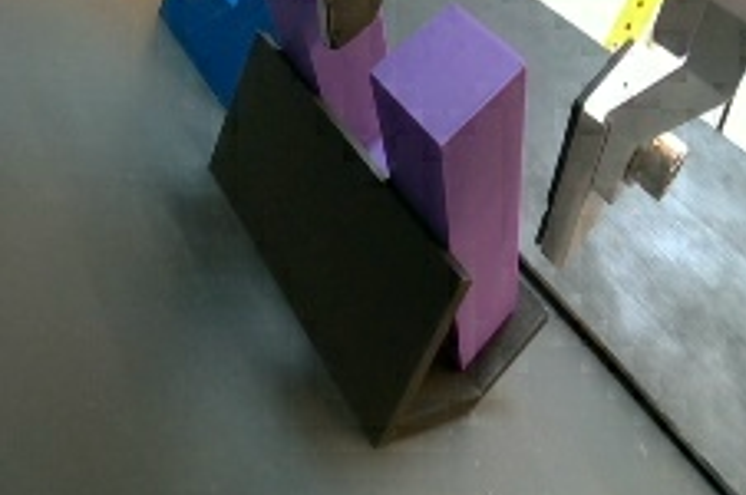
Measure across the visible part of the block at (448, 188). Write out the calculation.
True size ≈ 3.7 cm
Edges: (401, 188), (519, 188)
Apparent size = 519 − 401 = 118 px
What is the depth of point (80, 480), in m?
0.099
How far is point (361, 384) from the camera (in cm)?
16.0
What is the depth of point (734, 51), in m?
0.082
